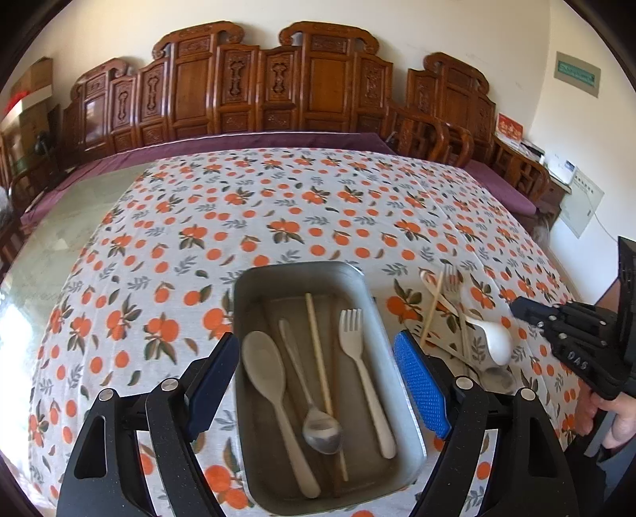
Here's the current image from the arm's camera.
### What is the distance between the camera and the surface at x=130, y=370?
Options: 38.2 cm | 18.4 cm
18.4 cm

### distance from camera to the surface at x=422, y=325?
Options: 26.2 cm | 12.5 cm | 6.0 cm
26.2 cm

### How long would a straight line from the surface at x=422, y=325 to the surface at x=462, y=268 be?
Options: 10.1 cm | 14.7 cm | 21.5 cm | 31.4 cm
14.7 cm

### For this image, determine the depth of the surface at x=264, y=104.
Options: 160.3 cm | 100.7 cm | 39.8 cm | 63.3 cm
100.7 cm

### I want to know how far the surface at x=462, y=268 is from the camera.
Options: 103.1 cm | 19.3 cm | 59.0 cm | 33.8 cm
33.8 cm

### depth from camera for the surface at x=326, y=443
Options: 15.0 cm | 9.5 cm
15.0 cm

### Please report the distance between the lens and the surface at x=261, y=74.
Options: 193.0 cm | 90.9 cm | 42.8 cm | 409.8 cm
90.9 cm

